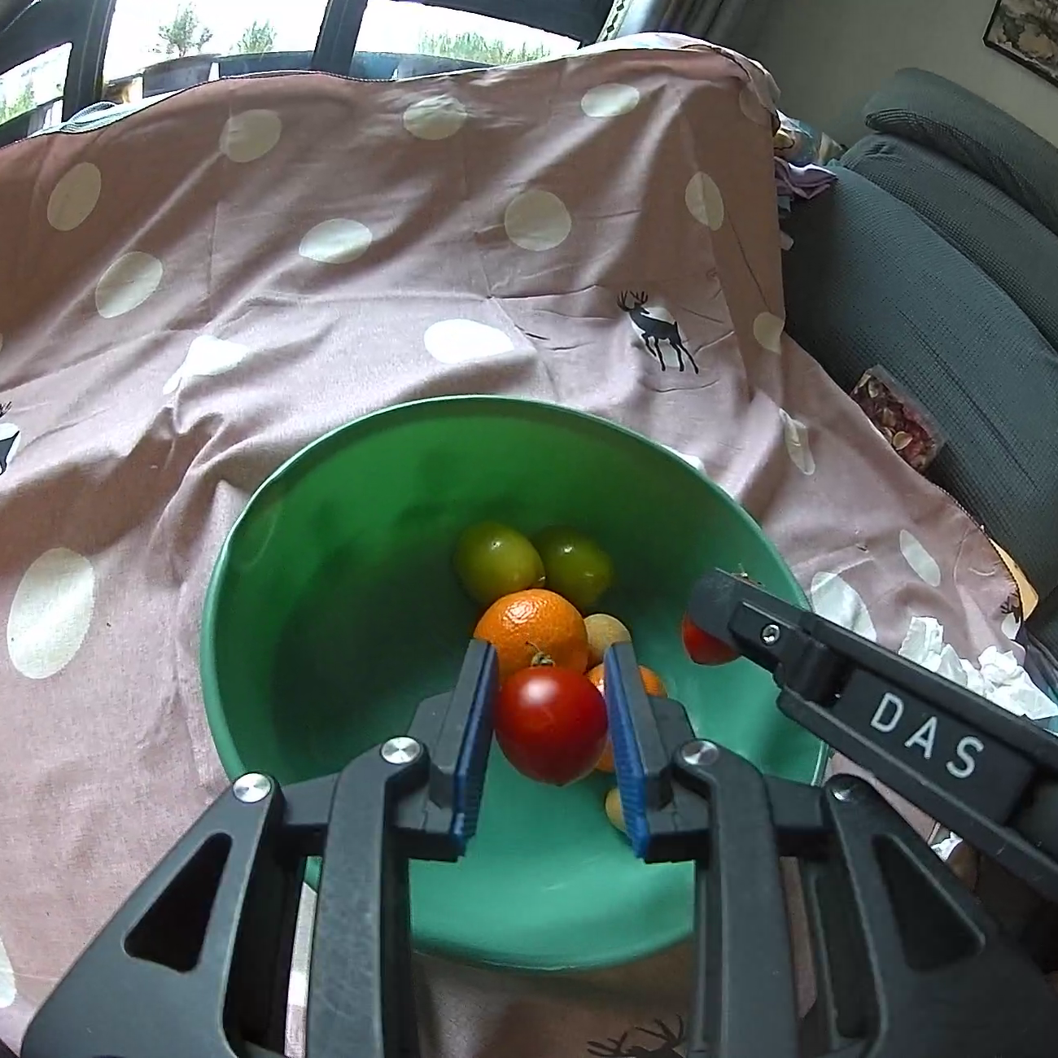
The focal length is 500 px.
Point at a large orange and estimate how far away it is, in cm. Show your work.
Pixel: (535, 622)
Edges: (480, 638), (584, 627)
Apparent size = sqrt((584 - 480)**2 + (638 - 627)**2) = 105 px
Physical size ~ 3.8 cm
Depth = focal length * physical size / apparent size = 500 * 3.8 / 105 = 18.1 cm
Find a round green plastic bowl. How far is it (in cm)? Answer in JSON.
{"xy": [335, 618], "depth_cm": 18.9}
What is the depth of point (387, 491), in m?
0.202
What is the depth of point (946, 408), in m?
0.442
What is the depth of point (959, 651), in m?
0.335
